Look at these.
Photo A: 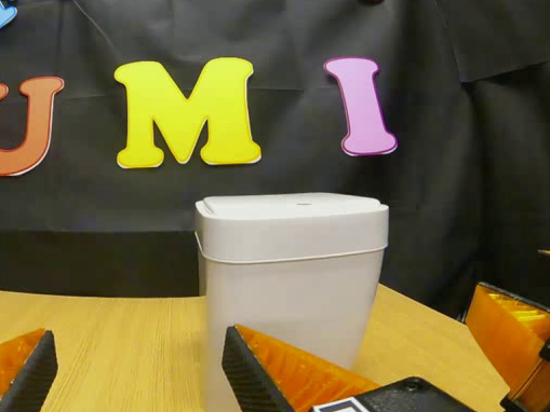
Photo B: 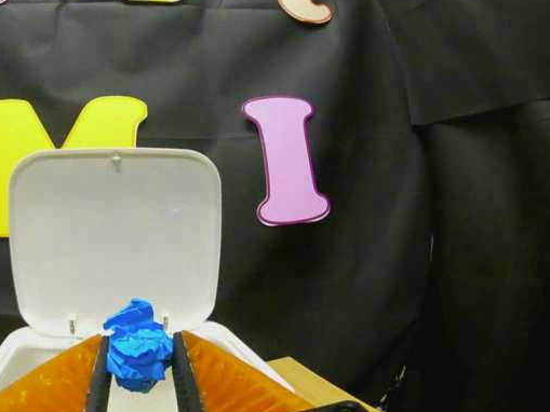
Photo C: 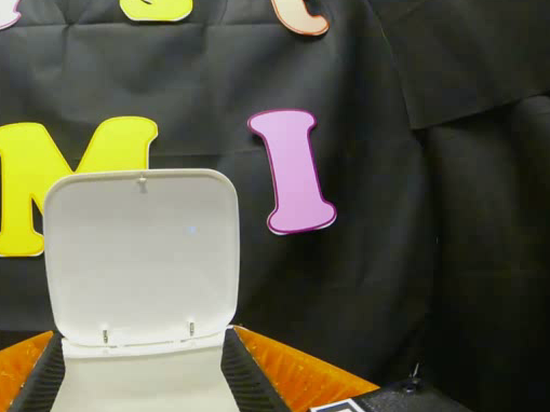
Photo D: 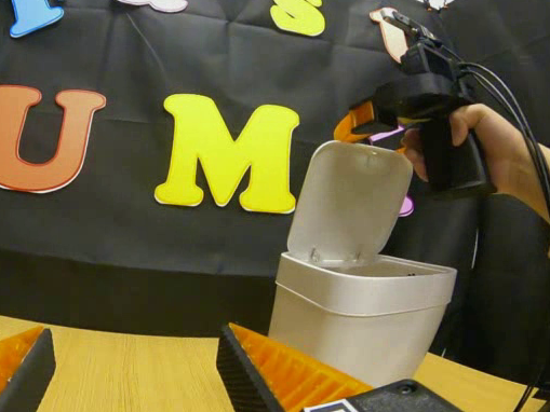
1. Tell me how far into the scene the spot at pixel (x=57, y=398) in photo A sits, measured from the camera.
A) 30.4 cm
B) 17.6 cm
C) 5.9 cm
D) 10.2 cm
A
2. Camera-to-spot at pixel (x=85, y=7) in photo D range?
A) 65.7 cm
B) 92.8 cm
A
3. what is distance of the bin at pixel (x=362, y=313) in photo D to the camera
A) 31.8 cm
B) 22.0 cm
A
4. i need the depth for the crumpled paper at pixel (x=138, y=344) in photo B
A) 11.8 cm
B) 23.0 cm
A
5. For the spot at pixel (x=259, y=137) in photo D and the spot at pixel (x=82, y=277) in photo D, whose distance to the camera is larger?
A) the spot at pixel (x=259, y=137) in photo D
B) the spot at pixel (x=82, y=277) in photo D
A
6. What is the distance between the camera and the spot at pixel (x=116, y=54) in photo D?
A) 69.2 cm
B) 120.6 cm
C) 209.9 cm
A
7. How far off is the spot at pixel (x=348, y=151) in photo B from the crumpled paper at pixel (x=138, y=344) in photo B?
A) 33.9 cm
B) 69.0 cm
B
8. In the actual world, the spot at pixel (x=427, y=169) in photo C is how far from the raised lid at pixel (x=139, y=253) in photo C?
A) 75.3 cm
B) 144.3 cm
A
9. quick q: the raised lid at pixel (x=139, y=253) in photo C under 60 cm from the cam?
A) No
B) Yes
B
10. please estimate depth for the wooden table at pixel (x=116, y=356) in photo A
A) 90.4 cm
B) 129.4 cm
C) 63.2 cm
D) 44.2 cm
D
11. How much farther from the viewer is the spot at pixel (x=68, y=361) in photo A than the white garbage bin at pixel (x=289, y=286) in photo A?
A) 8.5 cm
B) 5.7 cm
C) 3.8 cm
A
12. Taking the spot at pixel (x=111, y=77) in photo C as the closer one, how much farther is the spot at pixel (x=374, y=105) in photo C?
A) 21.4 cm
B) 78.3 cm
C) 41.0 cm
A
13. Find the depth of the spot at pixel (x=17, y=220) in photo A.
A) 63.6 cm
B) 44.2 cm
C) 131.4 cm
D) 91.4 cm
A
